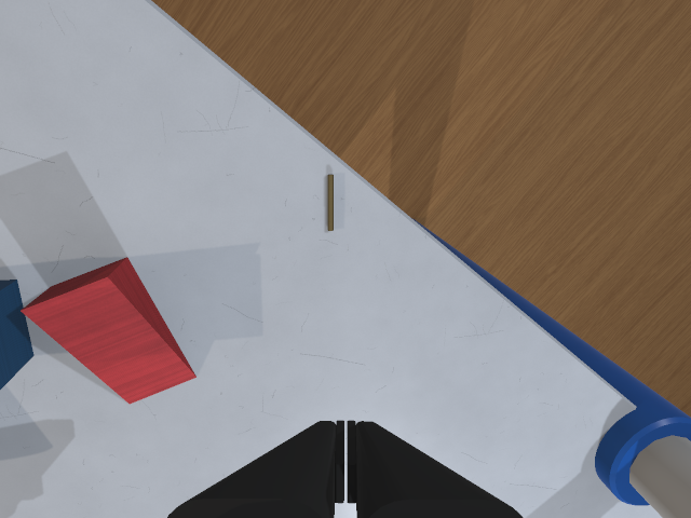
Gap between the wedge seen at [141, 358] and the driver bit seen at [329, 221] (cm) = 11
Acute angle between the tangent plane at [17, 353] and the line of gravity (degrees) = 0
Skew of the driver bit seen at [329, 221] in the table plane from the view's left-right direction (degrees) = 89
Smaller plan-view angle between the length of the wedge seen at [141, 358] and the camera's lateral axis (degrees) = 71
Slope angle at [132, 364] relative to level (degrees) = 20
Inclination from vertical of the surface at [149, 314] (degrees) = 1
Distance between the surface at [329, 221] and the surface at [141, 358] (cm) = 14
